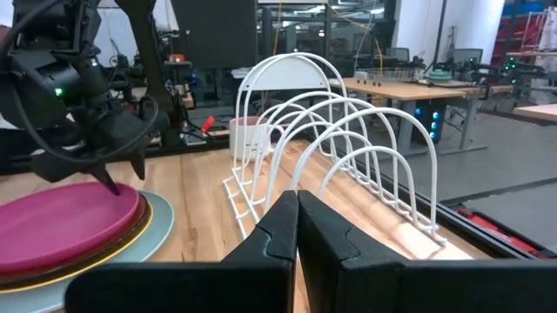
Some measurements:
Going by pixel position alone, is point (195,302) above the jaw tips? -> No.
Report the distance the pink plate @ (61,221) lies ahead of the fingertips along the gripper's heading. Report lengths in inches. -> 9.4 in.
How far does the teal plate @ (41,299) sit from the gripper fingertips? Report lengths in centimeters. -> 31.3 cm.
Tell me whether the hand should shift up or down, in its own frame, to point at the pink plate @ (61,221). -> Down.
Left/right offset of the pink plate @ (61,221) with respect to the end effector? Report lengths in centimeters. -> Left by 31.3 cm.
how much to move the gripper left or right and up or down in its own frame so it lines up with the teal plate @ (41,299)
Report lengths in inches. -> Left by 9.4 in, then down by 6.7 in.
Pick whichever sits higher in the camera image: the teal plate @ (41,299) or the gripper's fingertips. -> The gripper's fingertips.
